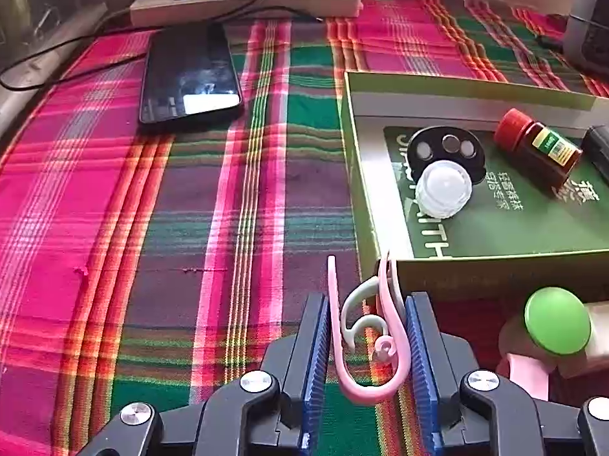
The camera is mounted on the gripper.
If this photo is mirrored horizontally, which side of the red-lidded bottle at (539, 147) will the white cap at (445, 187) be on, right or left?
right
With the camera turning leftward, would whatever is at the centre of the current view leave the shot later or earlier than the white cap at (445, 187)?
later
Suppose the red-lidded bottle at (539, 147) slid a tiny bit right within the picture. Would its on-screen distance from the pink ear hook grow?
yes
Ignoring the half of the frame that the phone is in, which half remains to look at, right or left?
right
If I nudge the black disc away from the phone, which way does it travel in the photo, left or right?
right
Suppose a laser rangefinder on the camera measures both. Which reflection returns later, the red-lidded bottle at (539, 147) or the pink ear hook?
the red-lidded bottle
